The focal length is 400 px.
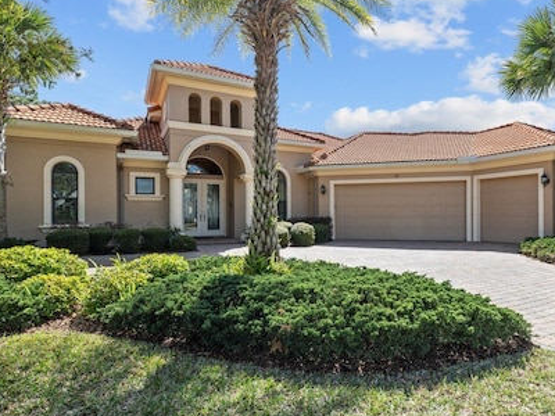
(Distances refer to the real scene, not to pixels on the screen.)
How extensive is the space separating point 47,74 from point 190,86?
12.6m

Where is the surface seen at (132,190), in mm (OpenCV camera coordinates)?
(-5834, -683, 17838)

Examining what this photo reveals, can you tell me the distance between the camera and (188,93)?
18.3 m

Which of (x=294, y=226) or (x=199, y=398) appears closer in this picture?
(x=199, y=398)

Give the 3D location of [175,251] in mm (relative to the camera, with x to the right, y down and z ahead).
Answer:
(-3772, 1698, 16177)

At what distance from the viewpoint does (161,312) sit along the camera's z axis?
5659 mm

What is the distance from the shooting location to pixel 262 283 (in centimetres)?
603

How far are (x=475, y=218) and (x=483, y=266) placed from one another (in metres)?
7.74

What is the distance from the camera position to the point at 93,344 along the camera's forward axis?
223 inches

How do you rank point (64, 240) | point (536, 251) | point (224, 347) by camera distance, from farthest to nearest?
1. point (64, 240)
2. point (536, 251)
3. point (224, 347)

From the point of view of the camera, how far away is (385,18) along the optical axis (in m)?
10.3

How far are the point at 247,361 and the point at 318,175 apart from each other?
54.8 feet

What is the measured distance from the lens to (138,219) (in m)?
17.9

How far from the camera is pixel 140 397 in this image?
4.14 m

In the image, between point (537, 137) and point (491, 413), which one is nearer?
point (491, 413)

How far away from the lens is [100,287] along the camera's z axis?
703 cm

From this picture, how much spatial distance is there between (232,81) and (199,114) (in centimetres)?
209

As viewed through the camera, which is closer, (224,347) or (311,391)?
(311,391)

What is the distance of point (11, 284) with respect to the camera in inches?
285

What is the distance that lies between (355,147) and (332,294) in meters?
17.9

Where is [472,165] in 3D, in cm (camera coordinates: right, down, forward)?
(915, -198, 1790)

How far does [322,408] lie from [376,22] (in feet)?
33.1

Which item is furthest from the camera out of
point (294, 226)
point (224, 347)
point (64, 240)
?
point (294, 226)
